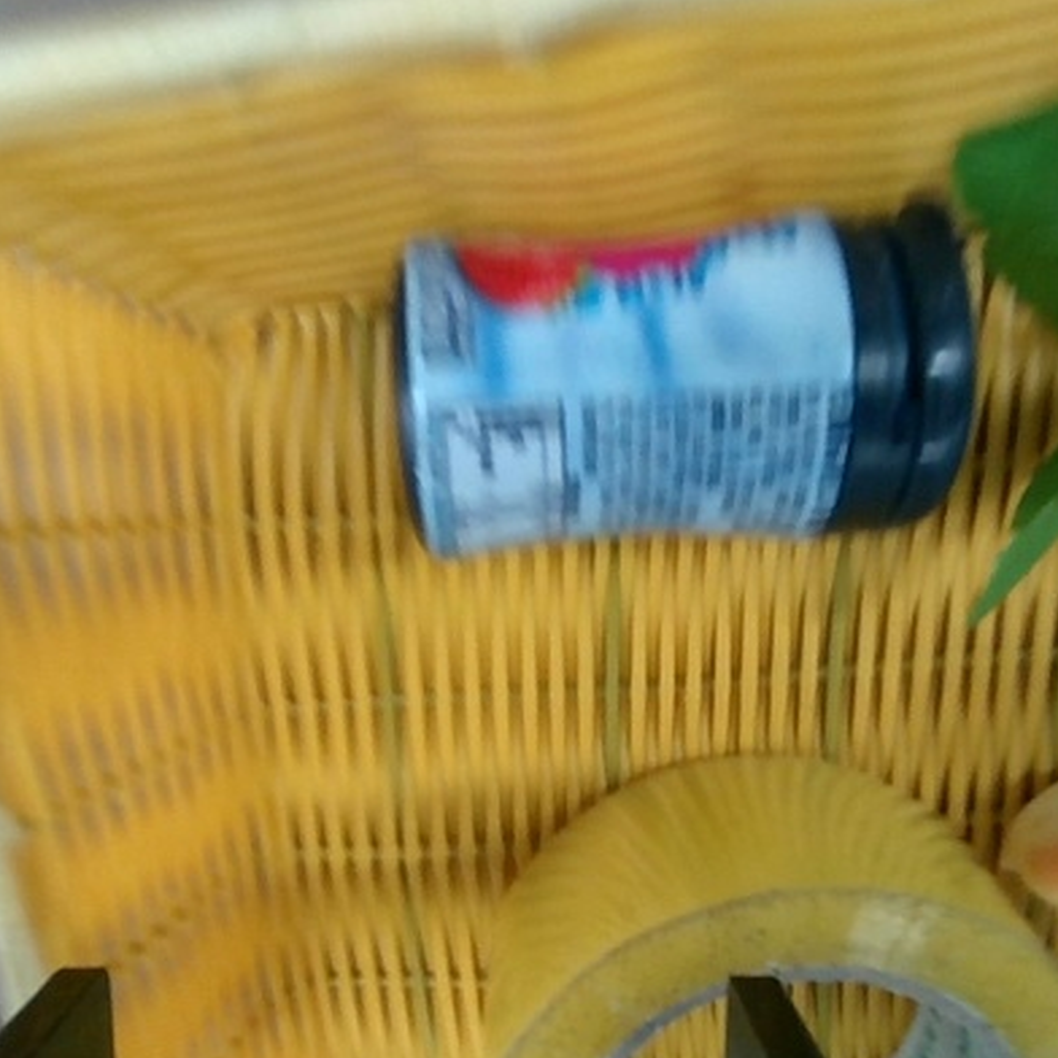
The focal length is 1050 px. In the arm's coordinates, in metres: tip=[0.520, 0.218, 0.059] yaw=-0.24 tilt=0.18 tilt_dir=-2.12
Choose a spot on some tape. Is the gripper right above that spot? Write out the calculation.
Tape: pixel (794, 870)
Going straight down, the gripper lands at: (457, 832)
Gap right in the image ≈ 0.059 m
Gap up in the image ≈ 0.015 m (as if seen from straight overhead; perspective puts the point's pixel below the landing spot)
Image right, in the arm's axes = (cos(yaw), sin(yaw)) = (cos(-0.24), sin(-0.24)) = (0.971, -0.238)
Image up, in the arm's axes = (-sin(yaw), cos(yaw)) = (0.238, 0.971)
Move = gap right · image right + gap up · image up = 0.059 · (0.971, -0.238) + 0.015 · (0.238, 0.971) = (0.061, 0.001) m
New position = tip + move = (0.520, 0.218) + (0.061, 0.001) = (0.581, 0.219) m
Length of the move = √(0.061² + 0.001²) = 0.061 m
Lined up (within 0.02 m)? 0.061 ≥ 0.02, so no
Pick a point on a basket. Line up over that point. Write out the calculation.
Basket: pixel (249, 751)
Going straight down, the gripper lands at: (457, 832)
Gap right in the image ≈ -0.042 m
Gap up in the image ≈ 0.020 m
Image right, in the arm's axes = (cos(yaw), sin(yaw)) = (cos(-0.24), sin(-0.24)) = (0.971, -0.238)
Image up, in the arm's axes = (-sin(yaw), cos(yaw)) = (0.238, 0.971)
Move = gap right · image right + gap up · image up = -0.042 · (0.971, -0.238) + 0.020 · (0.238, 0.971) = (-0.036, 0.029) m
New position = tip + move = (0.520, 0.218) + (-0.036, 0.029) = (0.484, 0.247) m
Length of the move = √((-0.036)² + 0.029²) = 0.046 m
Already lined up (within 0.02 m)? 0.046 ≥ 0.02, so no
